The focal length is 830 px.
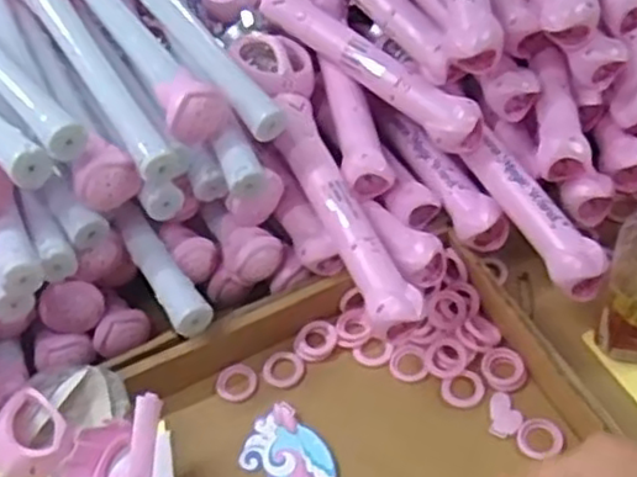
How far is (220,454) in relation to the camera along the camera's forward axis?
0.720 metres

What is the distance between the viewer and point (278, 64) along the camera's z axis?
0.794 meters

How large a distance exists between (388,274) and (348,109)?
184mm

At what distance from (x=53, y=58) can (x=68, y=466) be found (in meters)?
0.371

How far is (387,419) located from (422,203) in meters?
0.201

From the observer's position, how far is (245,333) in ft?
2.517

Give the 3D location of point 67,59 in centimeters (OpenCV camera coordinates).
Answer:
(-22.9, -16.3, 76.9)

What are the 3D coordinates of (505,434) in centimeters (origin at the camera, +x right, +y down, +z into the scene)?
(16.1, 16.9, 70.0)

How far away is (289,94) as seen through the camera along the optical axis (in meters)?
0.772

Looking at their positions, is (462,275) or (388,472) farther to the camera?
(462,275)

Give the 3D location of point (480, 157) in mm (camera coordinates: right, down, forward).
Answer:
(148, -74, 753)

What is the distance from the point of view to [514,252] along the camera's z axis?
80.6 cm

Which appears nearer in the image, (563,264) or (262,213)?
(563,264)

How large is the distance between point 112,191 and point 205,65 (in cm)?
14.7

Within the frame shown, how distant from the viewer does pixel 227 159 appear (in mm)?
713

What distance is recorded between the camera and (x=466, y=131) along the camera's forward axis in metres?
0.728

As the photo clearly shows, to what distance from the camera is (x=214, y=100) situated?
27.26 inches

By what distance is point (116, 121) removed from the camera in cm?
70.5

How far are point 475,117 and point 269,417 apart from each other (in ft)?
1.054

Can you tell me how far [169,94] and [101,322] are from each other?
0.712 feet
